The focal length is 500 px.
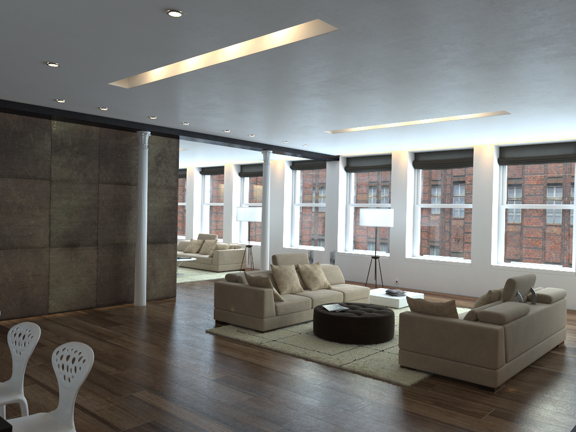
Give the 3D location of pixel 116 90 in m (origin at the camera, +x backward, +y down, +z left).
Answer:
(-5.91, -1.48, 2.03)

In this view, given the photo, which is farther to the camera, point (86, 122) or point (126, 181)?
point (126, 181)

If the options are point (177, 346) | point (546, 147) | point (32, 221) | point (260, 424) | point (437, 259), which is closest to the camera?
point (260, 424)

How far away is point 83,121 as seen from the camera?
7.42m

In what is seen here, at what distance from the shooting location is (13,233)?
7.06 meters

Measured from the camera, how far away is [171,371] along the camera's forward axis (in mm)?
4940

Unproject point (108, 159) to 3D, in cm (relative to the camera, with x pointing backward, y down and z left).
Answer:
(-810, -92, 292)

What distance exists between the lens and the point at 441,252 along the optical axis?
35.1 ft

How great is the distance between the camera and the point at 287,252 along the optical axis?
1320 centimetres

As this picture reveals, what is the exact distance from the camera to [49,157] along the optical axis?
740 centimetres

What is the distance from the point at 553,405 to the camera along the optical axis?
426 cm

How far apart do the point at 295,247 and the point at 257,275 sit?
6193 millimetres

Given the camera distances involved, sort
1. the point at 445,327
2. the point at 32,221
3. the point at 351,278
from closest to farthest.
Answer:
the point at 445,327 < the point at 32,221 < the point at 351,278

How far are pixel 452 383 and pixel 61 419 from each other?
3.51 metres

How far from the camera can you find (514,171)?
32.0 ft

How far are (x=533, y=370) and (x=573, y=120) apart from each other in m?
3.79

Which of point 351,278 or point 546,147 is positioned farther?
point 351,278

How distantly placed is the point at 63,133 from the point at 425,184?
7327 millimetres

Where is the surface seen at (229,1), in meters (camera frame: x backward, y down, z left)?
(-3.33, -1.43, 0.39)

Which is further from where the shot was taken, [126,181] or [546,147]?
[546,147]

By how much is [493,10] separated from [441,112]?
11.2ft

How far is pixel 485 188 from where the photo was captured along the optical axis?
9763 millimetres

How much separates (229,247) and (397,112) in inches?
304
